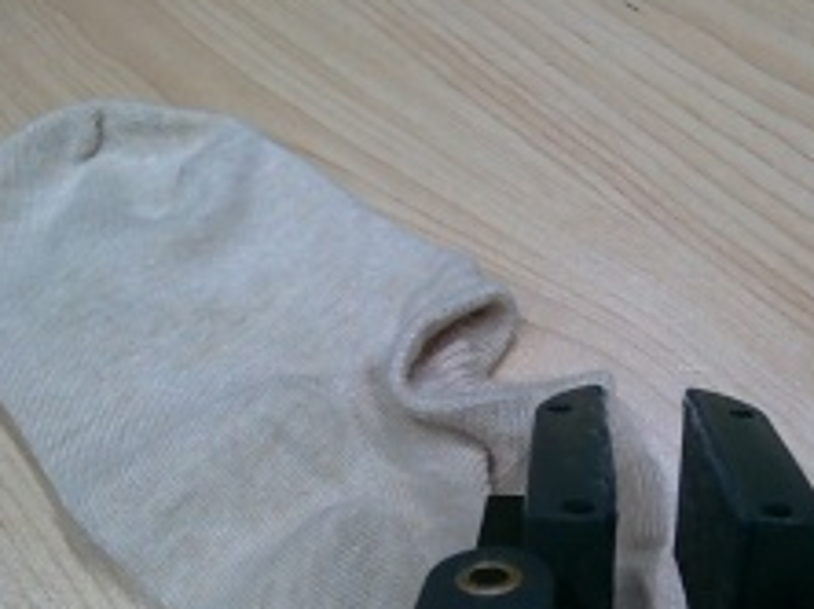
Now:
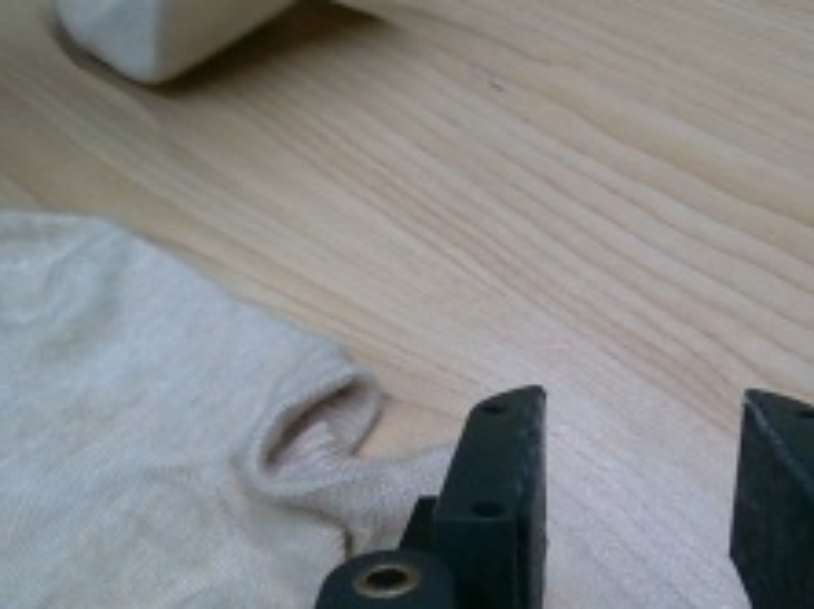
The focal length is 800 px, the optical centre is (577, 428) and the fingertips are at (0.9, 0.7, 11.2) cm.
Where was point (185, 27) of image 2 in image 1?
out of view
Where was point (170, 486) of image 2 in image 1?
[307, 393]
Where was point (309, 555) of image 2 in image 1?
[451, 476]
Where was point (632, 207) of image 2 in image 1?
[778, 142]
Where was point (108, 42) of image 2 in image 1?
out of view
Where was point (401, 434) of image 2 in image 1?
[536, 360]
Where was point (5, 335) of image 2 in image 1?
[138, 229]
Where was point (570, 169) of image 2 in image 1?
[712, 98]
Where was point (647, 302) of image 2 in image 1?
[794, 243]
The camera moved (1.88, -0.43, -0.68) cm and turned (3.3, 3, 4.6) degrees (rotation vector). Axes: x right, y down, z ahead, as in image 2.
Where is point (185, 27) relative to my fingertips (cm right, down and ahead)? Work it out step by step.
In image 1: out of view, so can't triangulate
Depth ≈ 22.8 cm
Right of the camera ≈ -11.3 cm
Down from the camera ≈ -11.6 cm
Offset = (right, down, depth) - fingertips = (-11.3, -11.6, 22.8) - (0.9, 0.7, 11.2) = (-12.2, -12.3, 11.6) cm
Between the fingers? no
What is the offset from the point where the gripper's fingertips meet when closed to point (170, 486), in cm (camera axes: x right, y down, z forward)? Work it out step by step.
In image 1: (307, 393)
Lens distortion: small
With the camera's turn undone = (307, 393) rotated by (-3.3, -3, -4.6) degrees = (259, 463)
Shift in x = 259 - 170 = 89 px
Pixels from centre = 259 - 577 = -318 px
Depth = (focal length · move right - pixels from centre · move ahead) / shift = (800 · 1.88 - (-318) · (-0.68)) / 89 = (1504 - 216.24) / 89 = 1287.76 / 89 = 14.5 cm
Right of the camera = (x - centre x) · depth / focal length = (170 - 577) · 14.5 / 800 = -7.4 cm
Down from the camera = (y - centre y) · depth / focal length = (486 - 428) · 14.5 / 800 = 1.1 cm
Offset = (right, down, depth) - fingertips = (-7.4, 1.1, 14.5) - (0.9, 0.7, 11.2) = (-8.3, 0.4, 3.3) cm
Between the fingers? no
